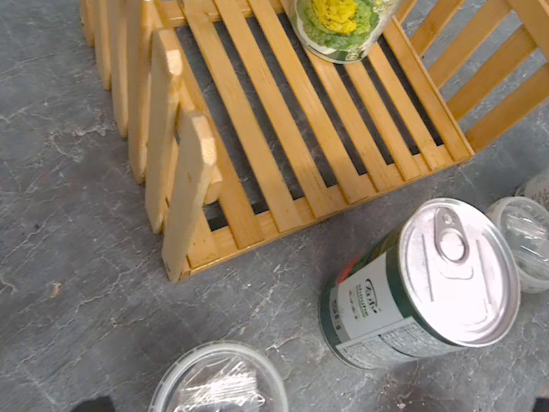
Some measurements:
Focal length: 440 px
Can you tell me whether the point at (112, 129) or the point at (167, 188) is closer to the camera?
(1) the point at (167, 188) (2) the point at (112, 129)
(1)
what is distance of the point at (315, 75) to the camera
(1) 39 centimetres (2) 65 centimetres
(1)
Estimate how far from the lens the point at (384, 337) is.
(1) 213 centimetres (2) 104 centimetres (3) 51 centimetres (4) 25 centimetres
(4)
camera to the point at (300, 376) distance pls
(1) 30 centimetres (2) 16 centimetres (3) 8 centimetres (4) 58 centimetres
(1)
